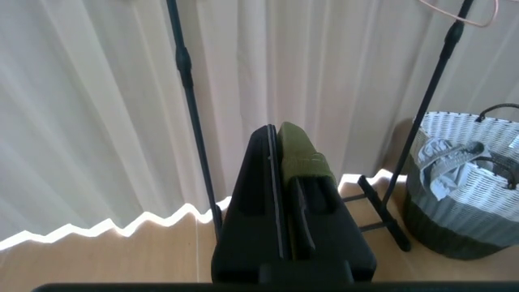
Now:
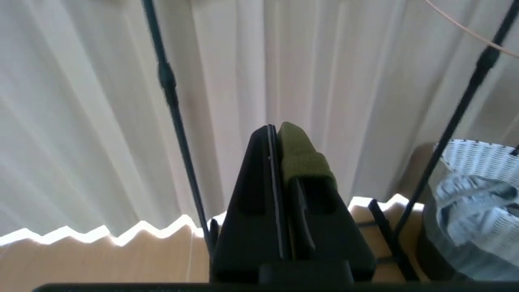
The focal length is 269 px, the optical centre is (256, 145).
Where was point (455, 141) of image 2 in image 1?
[430, 113]
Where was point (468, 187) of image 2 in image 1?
[444, 149]
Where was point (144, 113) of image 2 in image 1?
[151, 102]
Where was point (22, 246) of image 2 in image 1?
[24, 248]
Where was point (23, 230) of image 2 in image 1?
[23, 233]
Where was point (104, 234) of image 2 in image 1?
[108, 226]
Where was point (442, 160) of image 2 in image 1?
[421, 129]
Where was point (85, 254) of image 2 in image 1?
[91, 248]
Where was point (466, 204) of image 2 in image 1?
[444, 162]
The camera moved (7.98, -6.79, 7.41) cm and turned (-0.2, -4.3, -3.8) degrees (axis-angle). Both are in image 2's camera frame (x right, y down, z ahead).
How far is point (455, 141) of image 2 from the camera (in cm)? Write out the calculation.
Same point in image 1: (430, 113)
Lens distortion: small
Without the rotation = (430, 113) rotated by (0.2, 4.3, 3.8) degrees = (462, 123)
Parallax in y = 123 − 141 = -18 px
Pixels from centre = 123 − 145 = -22 px
Depth = (focal length × move down − pixels from centre × move ahead) ÷ parallax = (269 × (-6.79) − (-22) × 7.41) ÷ (-18) = (-1826.51 − (-163.02)) ÷ (-18) = -1663.49 ÷ (-18) = 92.4 cm
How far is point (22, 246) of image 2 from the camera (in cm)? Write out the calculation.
Same point in image 1: (24, 248)
Lens distortion: small
Without the rotation = (24, 248) rotated by (0.2, 4.3, 3.8) degrees = (52, 227)
Parallax in x = 52 − 22 = 30 px
Pixels from centre = 52 − 256 = -204 px
Depth = (focal length × move right − pixels from centre × move ahead) ÷ parallax = (269 × 7.98 − (-204) × 7.41) ÷ 30 = (2146.62 − (-1511.64)) ÷ 30 = 3658.26 ÷ 30 = 121.9 cm
